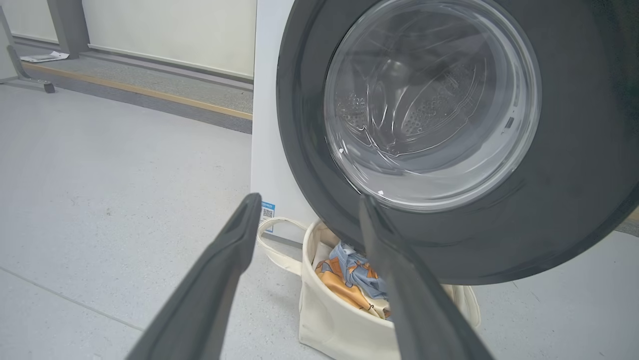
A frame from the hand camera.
Prompt: i need the depth for the basket seen at (339, 325)
Response: 43.2 cm

Prompt: i need the depth for pixel (515, 265)
Response: 28.4 cm

Prompt: i need the depth for pixel (569, 320)
Response: 64.9 cm

